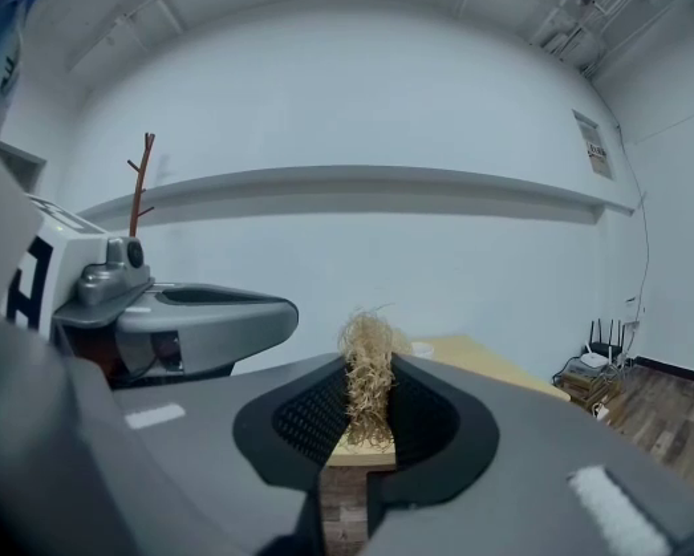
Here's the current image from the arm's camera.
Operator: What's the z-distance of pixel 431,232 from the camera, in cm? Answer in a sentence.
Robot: Relative to the camera, pixel 431,232 sits at a depth of 86.2cm.
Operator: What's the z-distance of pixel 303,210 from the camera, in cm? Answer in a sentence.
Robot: Relative to the camera, pixel 303,210 sits at a depth of 88.6cm.
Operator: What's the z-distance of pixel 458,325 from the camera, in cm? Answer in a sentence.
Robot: Relative to the camera, pixel 458,325 sits at a depth of 88.7cm.
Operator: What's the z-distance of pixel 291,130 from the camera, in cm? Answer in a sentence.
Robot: Relative to the camera, pixel 291,130 sits at a depth of 70.6cm.
